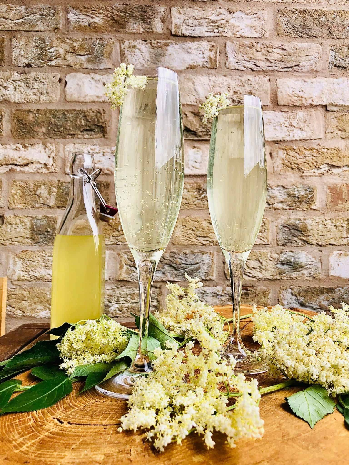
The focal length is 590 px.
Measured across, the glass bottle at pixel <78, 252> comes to 6.0 centimeters.
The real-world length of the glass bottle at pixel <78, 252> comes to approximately 20.2 centimeters.
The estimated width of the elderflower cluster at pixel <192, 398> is 9.0 centimeters.
